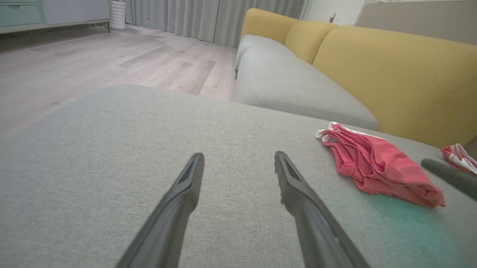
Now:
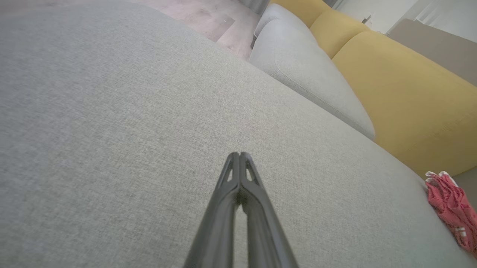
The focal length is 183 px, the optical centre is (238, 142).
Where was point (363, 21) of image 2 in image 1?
[331, 20]
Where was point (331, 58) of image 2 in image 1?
[312, 63]
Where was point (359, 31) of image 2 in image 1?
[328, 31]
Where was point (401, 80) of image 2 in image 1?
[382, 61]
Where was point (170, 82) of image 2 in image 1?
[146, 148]
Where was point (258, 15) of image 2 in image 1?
[235, 49]
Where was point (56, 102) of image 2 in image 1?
[50, 198]
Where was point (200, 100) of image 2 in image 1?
[174, 155]
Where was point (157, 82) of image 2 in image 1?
[134, 151]
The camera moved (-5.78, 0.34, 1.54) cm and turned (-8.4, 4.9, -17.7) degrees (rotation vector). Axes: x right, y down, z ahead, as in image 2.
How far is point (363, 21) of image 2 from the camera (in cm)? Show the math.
Match in image 1: (331, 20)
Lens distortion: too large to triangulate
Depth by eye ≈ 197.5 cm
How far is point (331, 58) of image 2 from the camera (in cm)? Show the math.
Match in image 1: (312, 63)
Lens distortion: small
Corrected for the turn = (312, 63) rotated by (8.4, -4.9, 17.7) degrees = (324, 59)
Parallax in x = 324 - 331 = -7 px, too small to triangulate
Depth by eye ≈ 157.7 cm
